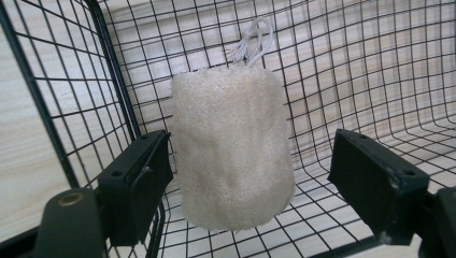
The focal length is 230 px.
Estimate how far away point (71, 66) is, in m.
0.15
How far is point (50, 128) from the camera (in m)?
0.07
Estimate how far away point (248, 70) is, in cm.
11.0
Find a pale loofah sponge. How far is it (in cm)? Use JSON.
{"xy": [231, 149], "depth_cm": 10.6}
